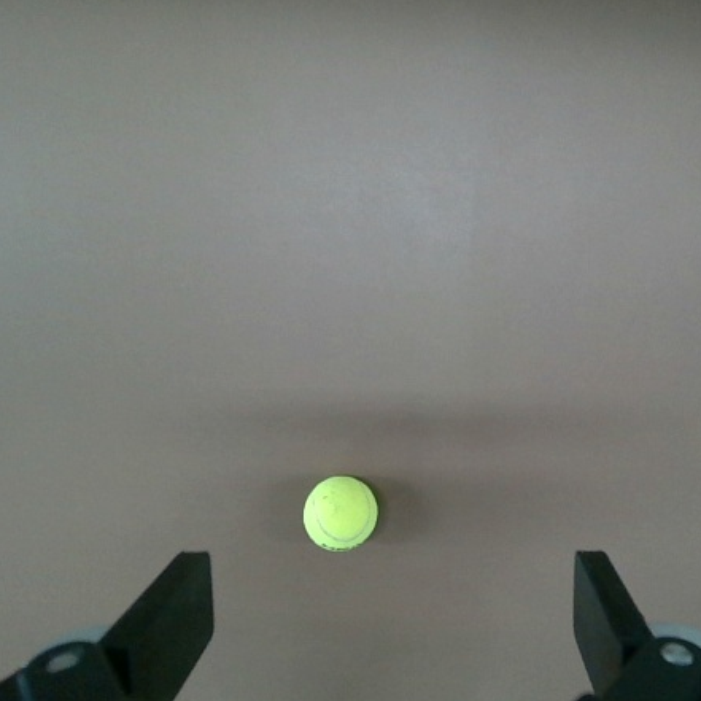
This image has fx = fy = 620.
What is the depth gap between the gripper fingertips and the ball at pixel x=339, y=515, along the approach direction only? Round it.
36 cm.
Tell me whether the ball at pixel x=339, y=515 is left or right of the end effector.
Left.
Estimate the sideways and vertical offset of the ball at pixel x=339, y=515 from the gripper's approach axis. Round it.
Left 7 cm; down 13 cm.
